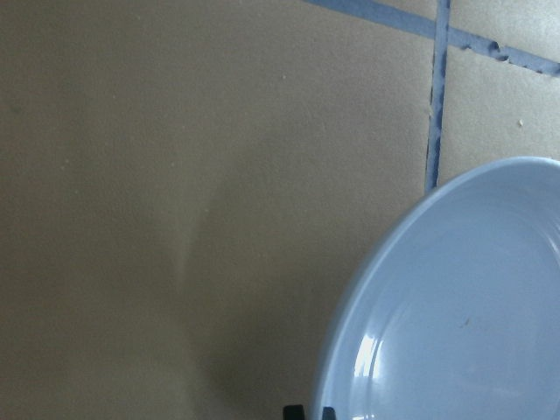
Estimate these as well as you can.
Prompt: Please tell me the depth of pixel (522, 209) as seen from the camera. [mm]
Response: It's 196 millimetres away.

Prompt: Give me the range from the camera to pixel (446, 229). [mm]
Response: The depth is 188 millimetres.

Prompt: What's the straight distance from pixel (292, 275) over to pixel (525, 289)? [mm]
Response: Somewhere around 122 millimetres.

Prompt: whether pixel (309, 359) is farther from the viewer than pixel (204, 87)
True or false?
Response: True

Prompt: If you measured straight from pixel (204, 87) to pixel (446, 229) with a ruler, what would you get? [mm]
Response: I get 125 millimetres.

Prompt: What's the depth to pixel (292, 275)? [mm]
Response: Somewhere near 190 millimetres.

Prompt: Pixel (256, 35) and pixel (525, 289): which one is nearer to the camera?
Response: Pixel (256, 35) sits closer.

